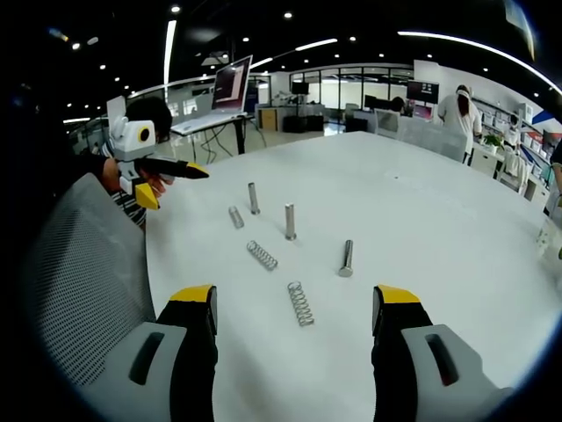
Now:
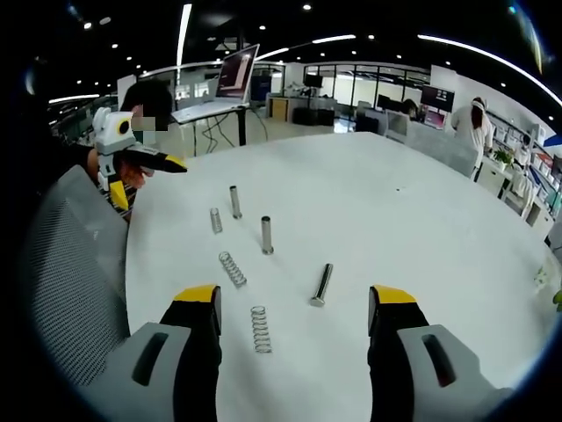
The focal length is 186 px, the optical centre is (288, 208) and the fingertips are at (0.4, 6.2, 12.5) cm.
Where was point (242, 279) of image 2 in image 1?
[273, 262]
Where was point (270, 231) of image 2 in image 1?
[293, 218]
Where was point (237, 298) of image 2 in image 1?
[269, 280]
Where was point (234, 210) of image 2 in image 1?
[253, 206]
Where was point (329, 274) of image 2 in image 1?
[350, 248]
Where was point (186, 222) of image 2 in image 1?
[207, 223]
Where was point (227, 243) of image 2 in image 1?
[251, 235]
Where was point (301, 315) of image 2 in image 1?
[333, 285]
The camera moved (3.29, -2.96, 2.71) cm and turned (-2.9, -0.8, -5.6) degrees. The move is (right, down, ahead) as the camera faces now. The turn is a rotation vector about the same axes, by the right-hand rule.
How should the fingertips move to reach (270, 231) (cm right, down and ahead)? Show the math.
In image 1: (293, 218)
Lens distortion: small
With the camera's turn undone = (293, 218) rotated by (2.9, 0.8, 5.6) degrees = (295, 209)
Disparity in x = 295 - 270 = 25 px
Pixels from centre = 295 - 288 = 7 px
Depth = (focal length * move right - pixels from centre * move ahead) / disparity = (186 * 3.29 - 7 * 2.71) / 25 = (611.94 - 18.97) / 25 = 592.97 / 25 = 23.7 cm
Right of the camera = (x - centre x) * depth / focal length = (270 - 288) * 23.7 / 186 = -2.3 cm
Down from the camera = (y - centre y) * depth / focal length = (231 - 208) * 23.7 / 186 = 2.9 cm
Offset = (right, down, depth) - fingertips = (-2.3, 2.9, 23.7) - (0.4, 6.2, 12.5) = (-2.7, -3.3, 11.2) cm
Would the fingertips close on that exact spot? no
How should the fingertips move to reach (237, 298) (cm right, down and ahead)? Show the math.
In image 1: (269, 280)
Lens distortion: too large to triangulate
Estimated depth ~ 18.9 cm
Right of the camera ~ -5.8 cm
Down from the camera ~ 10.3 cm
Offset = (right, down, depth) - fingertips = (-5.8, 10.3, 18.9) - (0.4, 6.2, 12.5) = (-6.2, 4.1, 6.4) cm
Would the fingertips close on that exact spot? no
